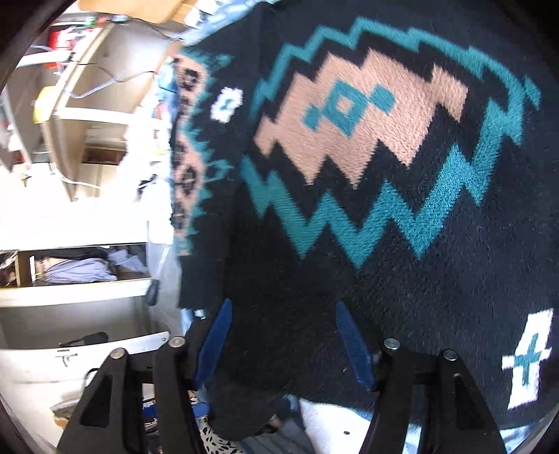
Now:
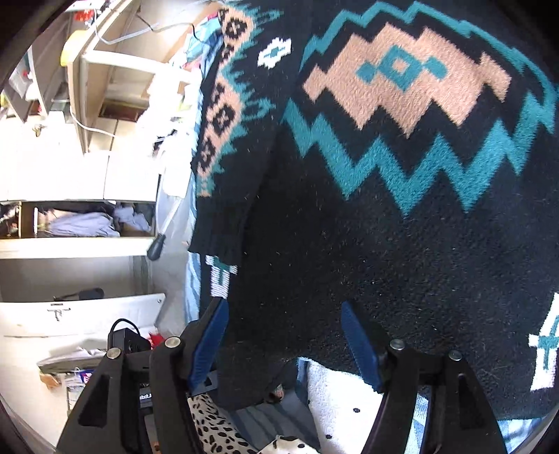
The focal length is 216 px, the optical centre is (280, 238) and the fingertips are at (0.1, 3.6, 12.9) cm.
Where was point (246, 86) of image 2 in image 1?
[206, 144]
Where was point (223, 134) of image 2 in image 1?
[191, 197]
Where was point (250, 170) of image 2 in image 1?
[218, 231]
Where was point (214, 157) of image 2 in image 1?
[187, 219]
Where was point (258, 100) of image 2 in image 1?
[216, 161]
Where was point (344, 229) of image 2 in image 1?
[305, 285]
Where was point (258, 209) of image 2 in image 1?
[231, 268]
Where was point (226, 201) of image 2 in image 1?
[203, 259]
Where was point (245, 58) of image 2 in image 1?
[202, 112]
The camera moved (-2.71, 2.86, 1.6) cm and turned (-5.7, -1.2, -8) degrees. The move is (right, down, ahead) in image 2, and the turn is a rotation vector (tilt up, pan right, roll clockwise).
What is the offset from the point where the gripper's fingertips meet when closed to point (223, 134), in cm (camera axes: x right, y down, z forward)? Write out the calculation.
Match in image 1: (191, 197)
Lens distortion: too large to triangulate
Depth by eye ≈ 20.8 cm
Right of the camera ≈ -6.2 cm
Down from the camera ≈ -11.2 cm
From the fingertips = (right, down, depth) - fingertips = (-6.2, -11.2, 20.8) - (0.1, 3.6, 12.9) = (-6.3, -14.8, 7.9) cm
Is that point where the fingertips would close? no
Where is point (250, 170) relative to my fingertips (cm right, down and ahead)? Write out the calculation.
Match in image 1: (218, 231)
Lens distortion: too large to triangulate
Depth by eye ≈ 19.3 cm
Right of the camera ≈ -2.8 cm
Down from the camera ≈ -6.3 cm
From the fingertips = (right, down, depth) - fingertips = (-2.8, -6.3, 19.3) - (0.1, 3.6, 12.9) = (-2.9, -9.9, 6.4) cm
Is that point where the fingertips would close? no
